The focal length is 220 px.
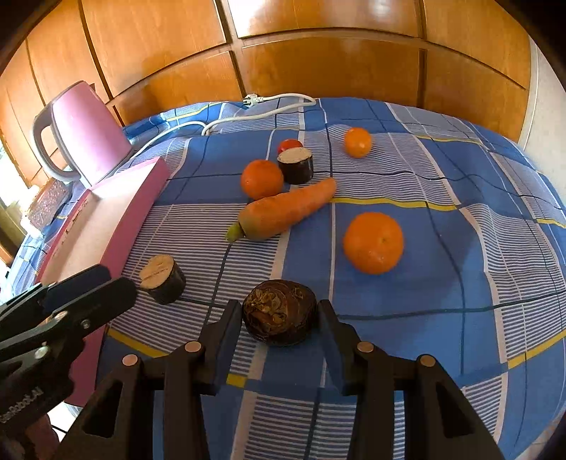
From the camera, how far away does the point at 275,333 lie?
104mm

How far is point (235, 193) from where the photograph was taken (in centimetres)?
21.2

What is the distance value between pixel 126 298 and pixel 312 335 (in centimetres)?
10.5

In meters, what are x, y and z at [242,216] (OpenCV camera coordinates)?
(-0.025, -0.022, 0.153)

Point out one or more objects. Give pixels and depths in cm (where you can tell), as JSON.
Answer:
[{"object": "red fruit", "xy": [289, 144], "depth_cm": 21.8}, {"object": "dark round fruit", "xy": [279, 311], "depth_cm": 10.6}, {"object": "carrot", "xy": [283, 211], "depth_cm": 15.7}, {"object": "blue checked bedspread", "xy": [442, 248], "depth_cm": 13.0}, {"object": "pink kettle", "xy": [85, 134]}]

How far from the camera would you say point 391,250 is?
0.385 ft

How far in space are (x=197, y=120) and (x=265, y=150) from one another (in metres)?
0.268

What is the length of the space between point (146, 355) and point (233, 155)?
24.1 centimetres

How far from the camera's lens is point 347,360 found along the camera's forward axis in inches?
2.73

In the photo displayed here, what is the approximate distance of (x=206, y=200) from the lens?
0.702ft

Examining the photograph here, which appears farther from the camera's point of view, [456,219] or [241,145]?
[241,145]

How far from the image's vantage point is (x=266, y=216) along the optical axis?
152mm

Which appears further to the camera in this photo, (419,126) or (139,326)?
(419,126)

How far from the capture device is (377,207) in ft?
0.560

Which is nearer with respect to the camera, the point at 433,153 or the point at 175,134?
the point at 433,153

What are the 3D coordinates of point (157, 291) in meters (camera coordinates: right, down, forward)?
(-0.081, 0.030, 0.130)

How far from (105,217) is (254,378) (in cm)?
29.1

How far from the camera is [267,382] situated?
102 millimetres
